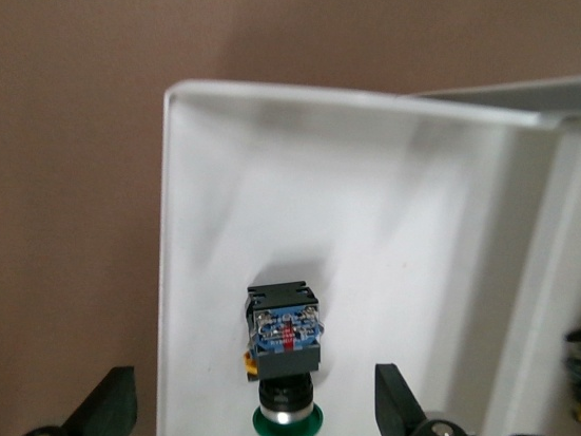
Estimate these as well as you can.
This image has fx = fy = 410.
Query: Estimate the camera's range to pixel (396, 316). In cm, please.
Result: 25.2 cm
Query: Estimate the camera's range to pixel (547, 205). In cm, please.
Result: 17.0 cm
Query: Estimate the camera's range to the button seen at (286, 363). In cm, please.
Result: 18.9 cm
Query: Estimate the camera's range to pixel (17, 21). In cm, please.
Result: 23.1 cm
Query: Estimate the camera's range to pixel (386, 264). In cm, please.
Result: 23.9 cm
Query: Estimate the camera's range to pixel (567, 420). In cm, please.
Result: 19.8 cm
